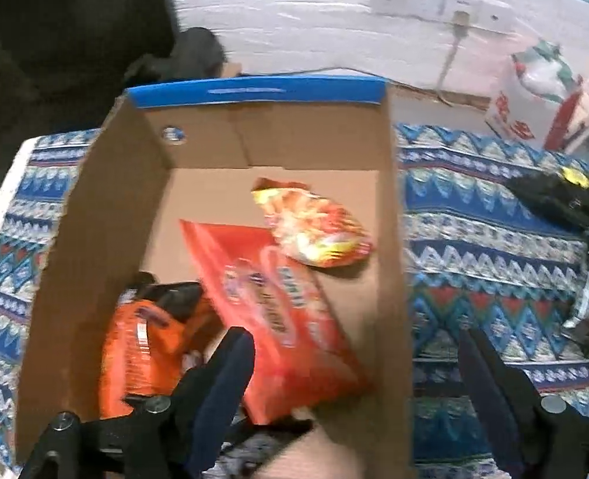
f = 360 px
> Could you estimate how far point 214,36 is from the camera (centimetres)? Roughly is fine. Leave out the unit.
82
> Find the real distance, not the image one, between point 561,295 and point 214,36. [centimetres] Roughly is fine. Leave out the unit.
93
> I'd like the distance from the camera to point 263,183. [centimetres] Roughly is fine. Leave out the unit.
27
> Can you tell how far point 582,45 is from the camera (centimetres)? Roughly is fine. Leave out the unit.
58
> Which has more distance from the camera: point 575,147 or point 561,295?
point 575,147
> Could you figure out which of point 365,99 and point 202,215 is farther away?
point 202,215
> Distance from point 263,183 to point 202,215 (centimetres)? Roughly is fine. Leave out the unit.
9
